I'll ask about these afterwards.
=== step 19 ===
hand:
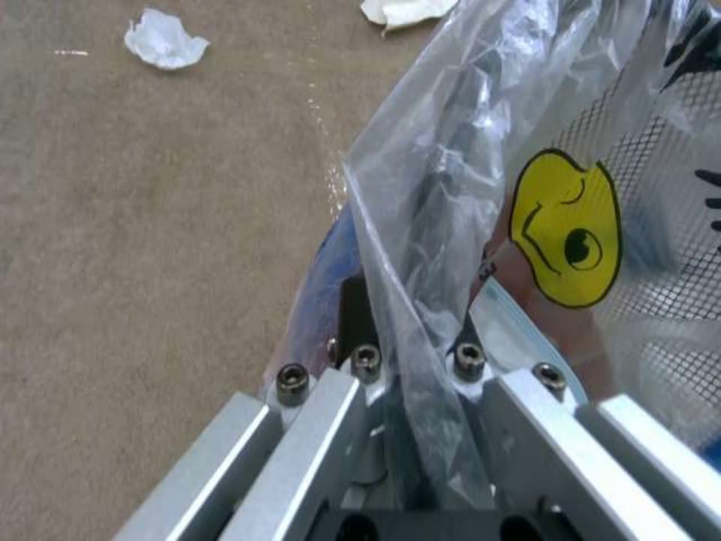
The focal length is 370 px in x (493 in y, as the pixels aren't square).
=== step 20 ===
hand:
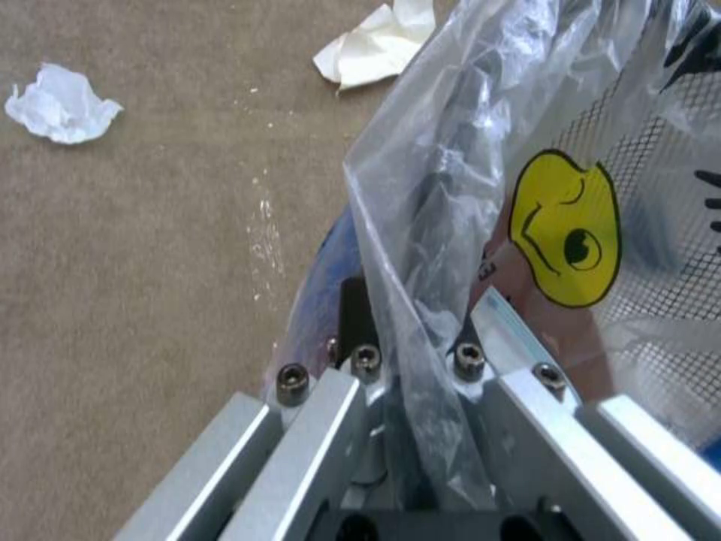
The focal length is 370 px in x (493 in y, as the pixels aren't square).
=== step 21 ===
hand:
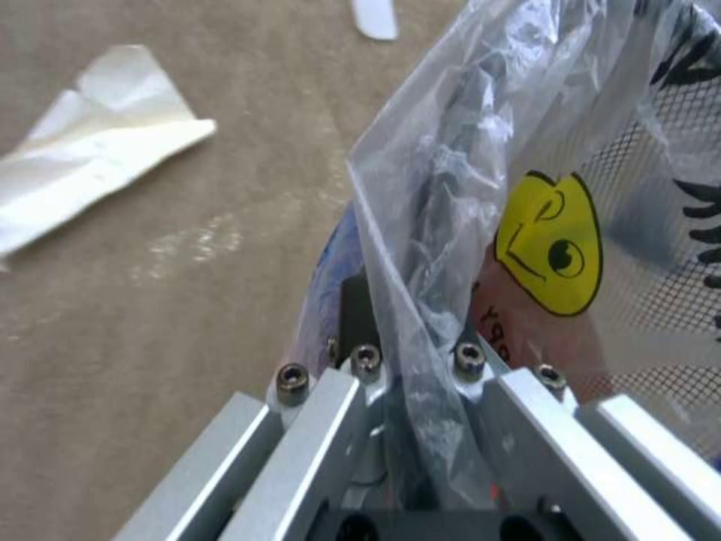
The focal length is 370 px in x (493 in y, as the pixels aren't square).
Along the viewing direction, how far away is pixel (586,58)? Approximately 12.5 cm.
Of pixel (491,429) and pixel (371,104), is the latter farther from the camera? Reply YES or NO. YES
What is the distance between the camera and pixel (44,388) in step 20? Approximately 36.5 cm.
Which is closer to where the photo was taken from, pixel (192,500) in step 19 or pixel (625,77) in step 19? Pixel (192,500) in step 19 is nearer.
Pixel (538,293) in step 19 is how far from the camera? Depth: 21.9 cm.
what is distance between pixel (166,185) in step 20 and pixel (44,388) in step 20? The distance is about 21.4 cm.
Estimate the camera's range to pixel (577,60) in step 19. Roughly 12.8 cm.
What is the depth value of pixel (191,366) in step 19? Around 41.7 cm.
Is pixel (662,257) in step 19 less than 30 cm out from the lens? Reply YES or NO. YES
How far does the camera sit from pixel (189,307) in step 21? The camera is 43.1 cm from pixel (189,307) in step 21.
